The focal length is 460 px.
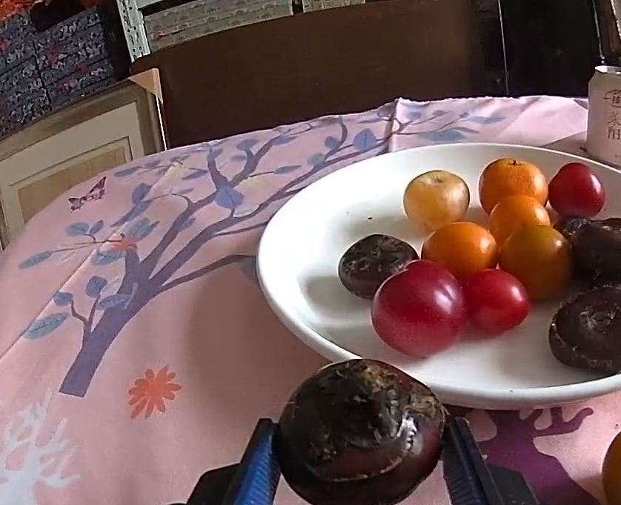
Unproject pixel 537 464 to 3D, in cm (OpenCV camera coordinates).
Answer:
(8.5, 7.9, 14.3)

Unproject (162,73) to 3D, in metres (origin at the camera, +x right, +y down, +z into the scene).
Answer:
(-0.391, -0.476, 1.090)

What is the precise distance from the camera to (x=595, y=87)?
0.339 metres

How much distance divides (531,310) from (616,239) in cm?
5.6

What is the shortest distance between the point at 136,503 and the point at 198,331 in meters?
0.109

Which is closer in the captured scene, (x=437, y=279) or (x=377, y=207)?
(x=437, y=279)

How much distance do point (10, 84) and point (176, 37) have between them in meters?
0.595

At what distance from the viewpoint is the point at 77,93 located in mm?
1183

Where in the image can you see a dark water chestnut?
(363, 435)

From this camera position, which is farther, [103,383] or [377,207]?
[377,207]

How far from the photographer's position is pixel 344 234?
29.8cm

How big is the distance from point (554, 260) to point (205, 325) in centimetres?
19.1

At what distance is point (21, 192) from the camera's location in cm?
114.3

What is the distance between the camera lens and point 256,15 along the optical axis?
42.13 inches

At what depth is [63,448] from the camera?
7.74 inches

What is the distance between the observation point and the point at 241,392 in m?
0.208

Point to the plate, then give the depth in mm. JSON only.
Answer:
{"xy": [293, 246], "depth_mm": 266}

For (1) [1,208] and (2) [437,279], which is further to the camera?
(1) [1,208]

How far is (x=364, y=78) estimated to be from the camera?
107.0 cm
